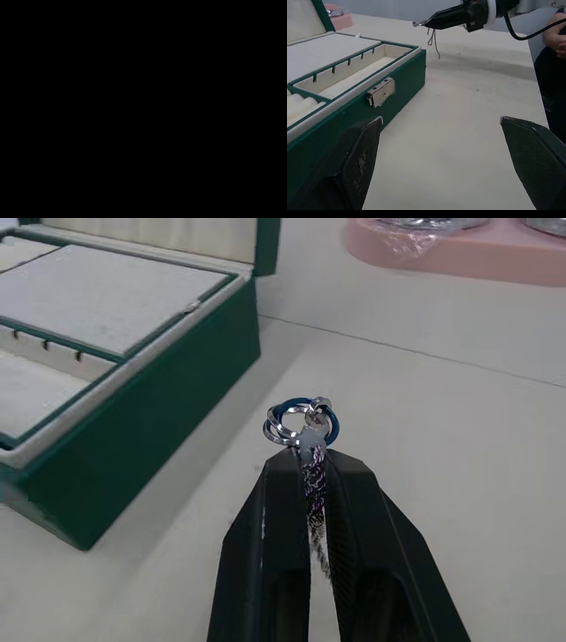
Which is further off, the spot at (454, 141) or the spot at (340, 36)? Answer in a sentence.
Between the spot at (454, 141) and the spot at (340, 36), the greater distance from the camera belongs to the spot at (340, 36).
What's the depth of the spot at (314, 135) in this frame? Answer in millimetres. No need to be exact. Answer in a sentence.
The spot at (314, 135) has a depth from the camera of 111mm.
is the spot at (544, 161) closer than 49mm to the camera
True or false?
False.
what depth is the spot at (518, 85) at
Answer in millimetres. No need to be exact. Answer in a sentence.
The camera's distance to the spot at (518, 85) comes out to 286mm.
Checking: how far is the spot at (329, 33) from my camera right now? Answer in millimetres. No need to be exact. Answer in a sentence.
From where the picture was taken, the spot at (329, 33) is about 281mm away.
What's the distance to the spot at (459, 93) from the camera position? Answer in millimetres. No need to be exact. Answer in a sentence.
Along the camera's viewing axis, the spot at (459, 93) is 263mm out.
